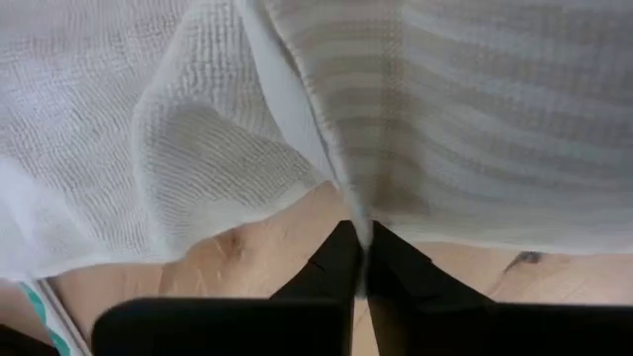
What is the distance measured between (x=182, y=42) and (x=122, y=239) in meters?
0.091

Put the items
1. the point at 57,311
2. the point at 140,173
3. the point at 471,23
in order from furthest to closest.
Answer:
the point at 57,311 > the point at 140,173 > the point at 471,23

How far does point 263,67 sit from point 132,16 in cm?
4.9

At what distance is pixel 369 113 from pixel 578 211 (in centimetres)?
7.5

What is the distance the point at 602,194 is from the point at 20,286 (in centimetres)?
29.3

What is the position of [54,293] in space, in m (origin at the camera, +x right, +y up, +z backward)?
(-0.155, -0.066, -0.186)

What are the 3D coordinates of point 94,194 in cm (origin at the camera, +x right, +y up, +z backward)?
(-9.0, -0.5, -12.7)

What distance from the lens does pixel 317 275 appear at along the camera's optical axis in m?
0.067

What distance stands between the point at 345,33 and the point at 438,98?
0.034 meters

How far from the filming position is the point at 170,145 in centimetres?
10.6

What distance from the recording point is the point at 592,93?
0.087 metres

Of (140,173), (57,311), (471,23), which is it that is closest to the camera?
(471,23)

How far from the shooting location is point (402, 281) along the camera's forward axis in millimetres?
64

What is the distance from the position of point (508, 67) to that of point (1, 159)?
183 mm

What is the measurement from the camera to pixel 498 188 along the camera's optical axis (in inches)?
4.09

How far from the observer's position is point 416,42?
90mm

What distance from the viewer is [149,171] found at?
0.110 metres

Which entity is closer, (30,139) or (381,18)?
(381,18)

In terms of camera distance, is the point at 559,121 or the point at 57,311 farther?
the point at 57,311

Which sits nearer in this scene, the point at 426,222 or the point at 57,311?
the point at 426,222

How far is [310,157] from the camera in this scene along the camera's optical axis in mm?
108

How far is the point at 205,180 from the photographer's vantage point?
0.113 meters

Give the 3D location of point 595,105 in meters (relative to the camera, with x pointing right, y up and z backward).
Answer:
(0.077, 0.021, -0.088)
